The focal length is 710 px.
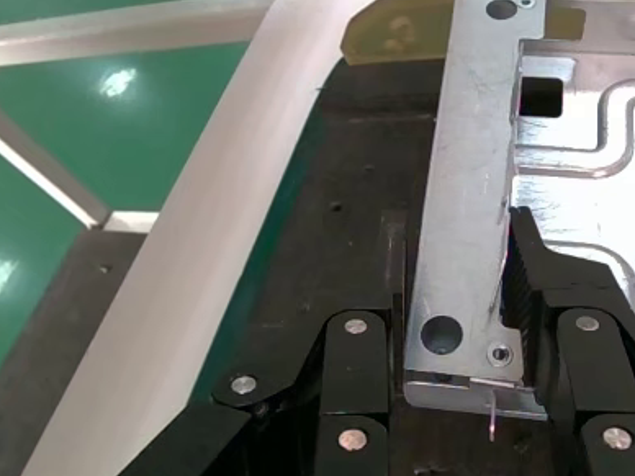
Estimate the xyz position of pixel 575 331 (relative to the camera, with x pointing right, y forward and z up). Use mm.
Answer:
(42, 112, -15)

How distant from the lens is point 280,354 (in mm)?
117

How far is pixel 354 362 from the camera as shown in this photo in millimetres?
110

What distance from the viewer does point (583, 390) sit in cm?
9.9

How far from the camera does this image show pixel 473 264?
0.496 feet

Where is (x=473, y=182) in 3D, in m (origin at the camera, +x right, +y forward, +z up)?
(0.036, 0.162, 0.013)

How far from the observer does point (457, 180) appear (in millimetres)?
163

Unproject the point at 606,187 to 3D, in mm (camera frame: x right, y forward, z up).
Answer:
(80, 188, 14)

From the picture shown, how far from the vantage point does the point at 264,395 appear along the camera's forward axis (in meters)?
0.107

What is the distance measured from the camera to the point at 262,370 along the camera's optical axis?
11.4 centimetres

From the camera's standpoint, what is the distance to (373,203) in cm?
26.6

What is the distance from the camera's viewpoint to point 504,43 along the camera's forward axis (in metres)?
0.182
